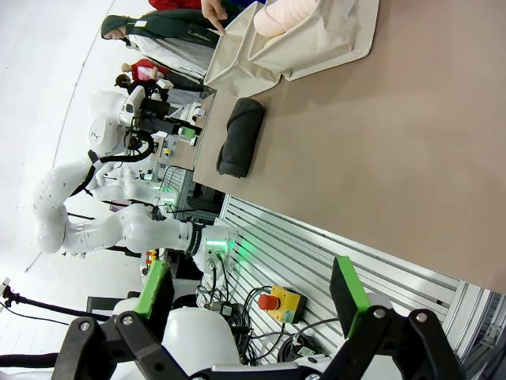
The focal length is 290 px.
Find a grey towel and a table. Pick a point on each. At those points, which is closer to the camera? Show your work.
Grey towel: pixel (241, 138), depth ≈ 71.7 cm
Table: pixel (379, 158), depth ≈ 38.8 cm
Compare the depths: 38.8 < 71.7
Answer: table
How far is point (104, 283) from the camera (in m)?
3.541
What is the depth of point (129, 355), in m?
0.093
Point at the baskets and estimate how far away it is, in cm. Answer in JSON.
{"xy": [300, 40], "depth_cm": 46.5}
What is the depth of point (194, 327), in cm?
29.1
